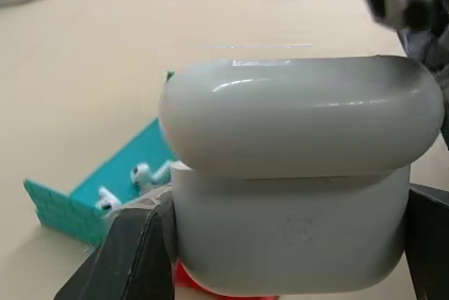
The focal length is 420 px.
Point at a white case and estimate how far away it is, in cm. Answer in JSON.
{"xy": [297, 183], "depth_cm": 8.3}
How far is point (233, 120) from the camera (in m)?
0.07
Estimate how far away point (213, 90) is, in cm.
7.2
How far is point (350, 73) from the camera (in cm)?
7.5
